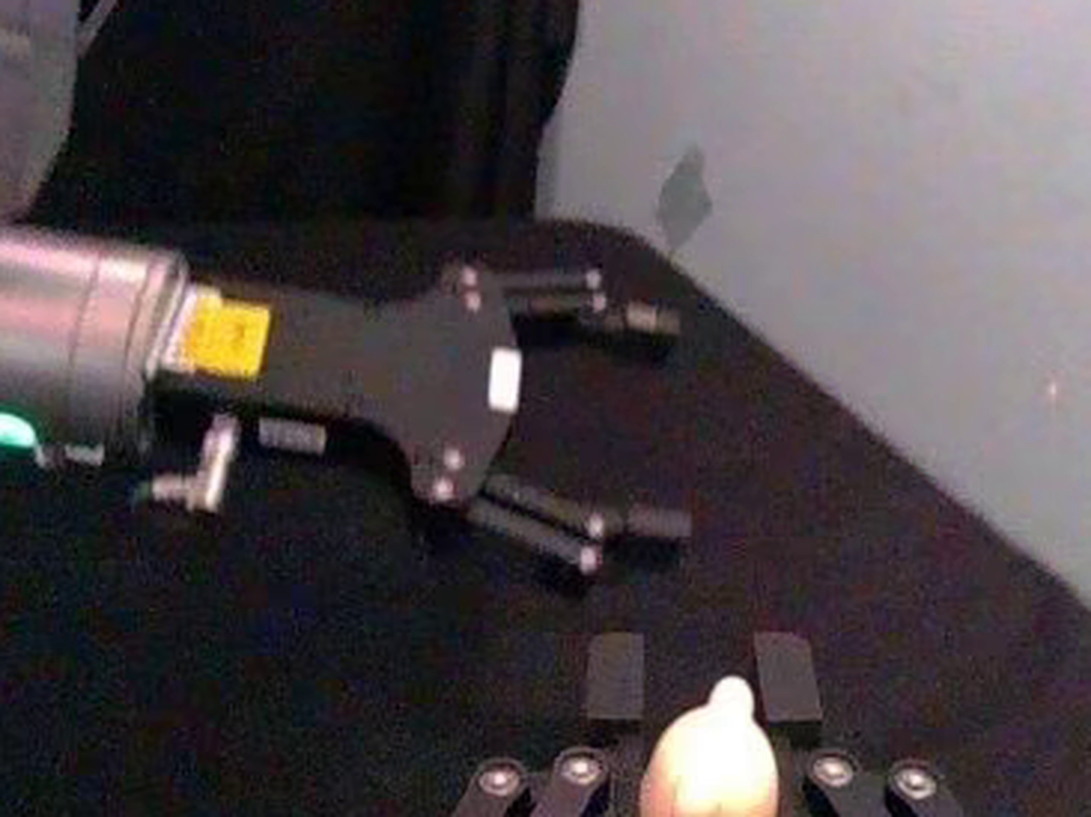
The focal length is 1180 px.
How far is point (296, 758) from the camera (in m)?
0.366
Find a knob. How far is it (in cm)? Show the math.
Location: (713, 776)
Edges: (642, 782), (779, 782)
Span in pixels = 779 − 642 = 137 px
Actual span ≈ 1.5 cm
Depth = focal length × actual span ÷ span in pixels = 1180 × 1.5 ÷ 137 = 12.9 cm
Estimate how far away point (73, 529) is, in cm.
45.1
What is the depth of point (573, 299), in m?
0.370
